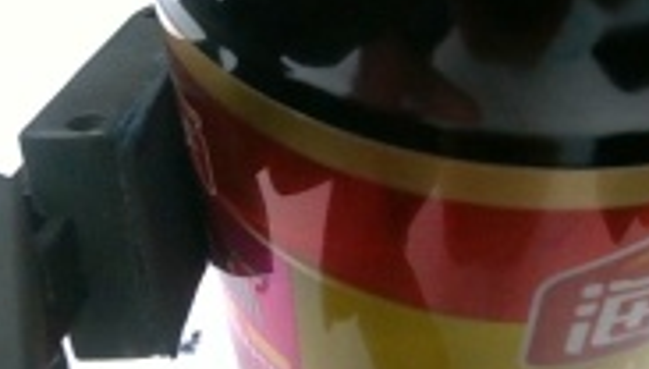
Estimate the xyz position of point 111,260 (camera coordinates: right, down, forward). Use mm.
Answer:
(-22, 8, 88)

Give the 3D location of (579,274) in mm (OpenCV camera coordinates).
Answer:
(23, 8, 67)

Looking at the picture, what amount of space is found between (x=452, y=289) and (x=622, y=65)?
0.027m

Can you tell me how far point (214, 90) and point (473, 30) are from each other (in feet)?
0.089

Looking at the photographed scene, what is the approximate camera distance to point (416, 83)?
0.056 m

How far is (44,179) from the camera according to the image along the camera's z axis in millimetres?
84

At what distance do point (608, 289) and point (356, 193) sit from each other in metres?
0.025

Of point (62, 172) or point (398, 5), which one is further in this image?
point (62, 172)

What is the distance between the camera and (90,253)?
3.46 inches

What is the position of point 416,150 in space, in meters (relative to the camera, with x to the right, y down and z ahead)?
(0.007, -0.003, 0.061)

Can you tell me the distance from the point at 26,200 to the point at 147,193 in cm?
1.2

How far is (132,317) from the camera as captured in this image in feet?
0.301

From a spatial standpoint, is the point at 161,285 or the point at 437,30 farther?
the point at 161,285

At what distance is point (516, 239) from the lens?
6.5cm

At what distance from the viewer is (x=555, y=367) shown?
0.077m

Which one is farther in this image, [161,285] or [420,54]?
[161,285]

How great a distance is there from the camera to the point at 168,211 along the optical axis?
93 mm

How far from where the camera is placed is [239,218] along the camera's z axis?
0.080m

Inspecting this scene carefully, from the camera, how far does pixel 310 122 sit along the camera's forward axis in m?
0.064

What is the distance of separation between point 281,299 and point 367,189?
22 millimetres

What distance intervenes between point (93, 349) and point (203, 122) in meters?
0.035
